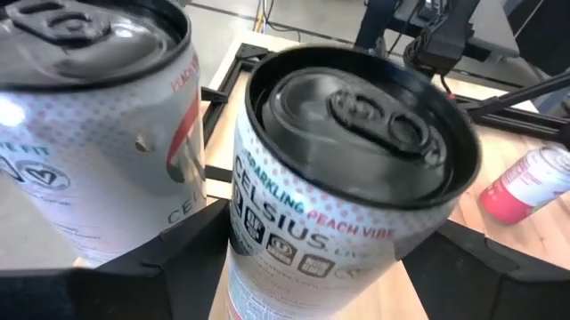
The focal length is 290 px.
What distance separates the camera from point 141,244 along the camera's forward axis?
112mm

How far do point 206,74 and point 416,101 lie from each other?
210.5 centimetres

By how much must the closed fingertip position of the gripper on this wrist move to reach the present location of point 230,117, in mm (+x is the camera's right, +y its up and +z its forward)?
(-110, 98, 393)

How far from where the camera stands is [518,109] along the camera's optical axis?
2.179 ft

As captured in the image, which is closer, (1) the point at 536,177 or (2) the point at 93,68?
(2) the point at 93,68

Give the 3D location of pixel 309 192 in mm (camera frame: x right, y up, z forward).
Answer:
(4, -6, 59)

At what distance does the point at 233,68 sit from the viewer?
581mm

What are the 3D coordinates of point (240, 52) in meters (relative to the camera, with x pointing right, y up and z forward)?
(-0.099, 0.235, 0.613)

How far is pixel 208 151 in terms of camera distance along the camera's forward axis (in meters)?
0.445

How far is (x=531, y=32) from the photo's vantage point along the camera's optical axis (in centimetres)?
275.1

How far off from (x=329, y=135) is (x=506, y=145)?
0.691 meters

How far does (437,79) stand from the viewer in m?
0.653

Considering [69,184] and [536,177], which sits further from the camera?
[536,177]

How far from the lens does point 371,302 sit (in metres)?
0.337

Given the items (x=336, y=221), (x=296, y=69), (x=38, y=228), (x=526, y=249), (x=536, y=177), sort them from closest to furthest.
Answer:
1. (x=336, y=221)
2. (x=296, y=69)
3. (x=536, y=177)
4. (x=526, y=249)
5. (x=38, y=228)

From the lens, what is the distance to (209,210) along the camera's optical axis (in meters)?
0.093

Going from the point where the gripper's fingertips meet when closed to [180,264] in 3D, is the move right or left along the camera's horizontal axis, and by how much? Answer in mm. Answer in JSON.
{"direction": "left", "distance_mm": 34}

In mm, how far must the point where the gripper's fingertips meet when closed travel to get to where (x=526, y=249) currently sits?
484

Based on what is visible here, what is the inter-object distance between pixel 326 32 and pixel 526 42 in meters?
1.973

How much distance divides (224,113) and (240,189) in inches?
17.85

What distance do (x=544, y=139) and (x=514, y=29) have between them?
303.1 centimetres

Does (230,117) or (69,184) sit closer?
(69,184)

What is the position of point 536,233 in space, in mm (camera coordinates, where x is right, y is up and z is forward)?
(394, -112, 451)

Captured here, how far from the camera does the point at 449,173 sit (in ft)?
0.230

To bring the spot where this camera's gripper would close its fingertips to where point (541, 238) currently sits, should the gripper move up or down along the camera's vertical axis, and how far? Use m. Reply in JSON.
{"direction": "down", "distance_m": 0.099}

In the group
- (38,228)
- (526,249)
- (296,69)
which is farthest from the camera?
(38,228)

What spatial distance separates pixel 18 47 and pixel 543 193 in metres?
0.526
